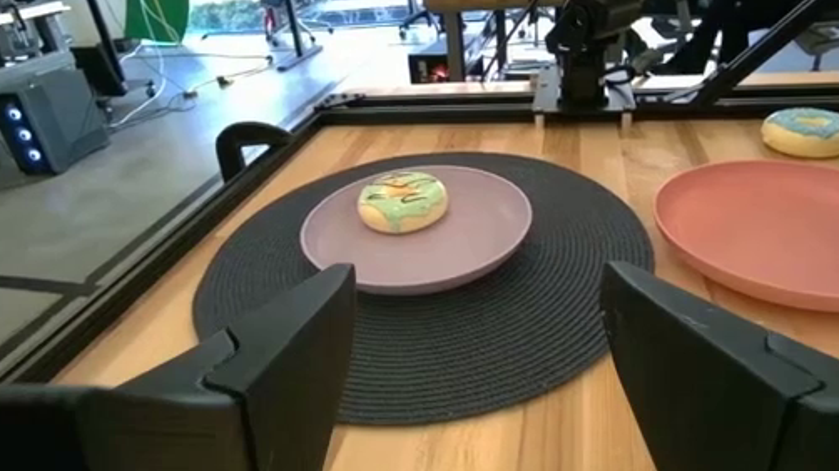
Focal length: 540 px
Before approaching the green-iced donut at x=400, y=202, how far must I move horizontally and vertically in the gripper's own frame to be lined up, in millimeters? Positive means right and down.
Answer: -40, 112
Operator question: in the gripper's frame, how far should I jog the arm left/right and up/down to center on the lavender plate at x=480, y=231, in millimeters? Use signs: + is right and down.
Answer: 30, 134
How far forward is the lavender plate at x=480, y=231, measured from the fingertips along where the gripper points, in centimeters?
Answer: 33.9
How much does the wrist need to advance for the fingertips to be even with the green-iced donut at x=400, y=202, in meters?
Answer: 0.351
